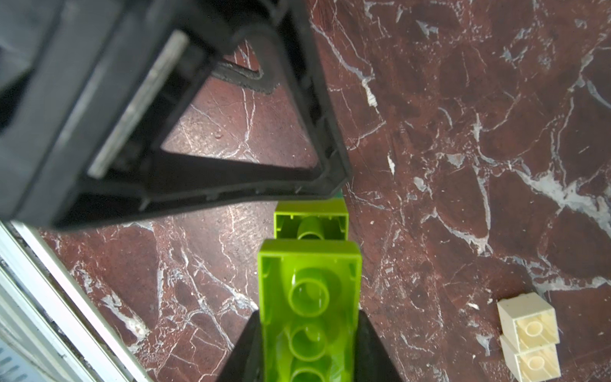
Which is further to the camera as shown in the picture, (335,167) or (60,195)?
(335,167)

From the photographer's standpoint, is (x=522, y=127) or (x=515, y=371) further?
(x=515, y=371)

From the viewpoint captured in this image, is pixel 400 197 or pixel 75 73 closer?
pixel 75 73

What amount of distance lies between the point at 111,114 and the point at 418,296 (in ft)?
0.83

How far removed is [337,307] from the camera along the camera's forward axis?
0.08 metres

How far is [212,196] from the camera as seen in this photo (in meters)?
0.07

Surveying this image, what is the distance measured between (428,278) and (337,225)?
162mm

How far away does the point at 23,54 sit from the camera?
0.142 ft

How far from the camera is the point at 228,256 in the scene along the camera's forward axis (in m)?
0.23

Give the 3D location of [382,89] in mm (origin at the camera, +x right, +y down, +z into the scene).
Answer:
(58, -71, 188)

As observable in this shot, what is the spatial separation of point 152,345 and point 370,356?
268 mm

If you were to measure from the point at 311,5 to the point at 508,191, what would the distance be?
0.20m

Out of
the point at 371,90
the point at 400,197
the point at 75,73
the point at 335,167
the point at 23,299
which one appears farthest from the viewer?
the point at 23,299

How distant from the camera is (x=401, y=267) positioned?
22.6 centimetres

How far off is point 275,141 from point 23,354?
0.32 meters

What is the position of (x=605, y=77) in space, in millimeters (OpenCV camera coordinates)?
(216, -76, 180)

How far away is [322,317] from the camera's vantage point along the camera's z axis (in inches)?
3.30

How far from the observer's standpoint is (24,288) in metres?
0.25

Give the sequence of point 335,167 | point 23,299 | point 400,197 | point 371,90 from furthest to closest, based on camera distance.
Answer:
point 23,299
point 400,197
point 371,90
point 335,167

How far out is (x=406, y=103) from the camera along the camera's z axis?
7.50 inches

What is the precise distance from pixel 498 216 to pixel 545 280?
7.2 cm

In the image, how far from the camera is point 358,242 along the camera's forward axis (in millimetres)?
222

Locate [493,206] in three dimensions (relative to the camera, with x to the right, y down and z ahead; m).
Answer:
(0.152, 0.011, 0.209)
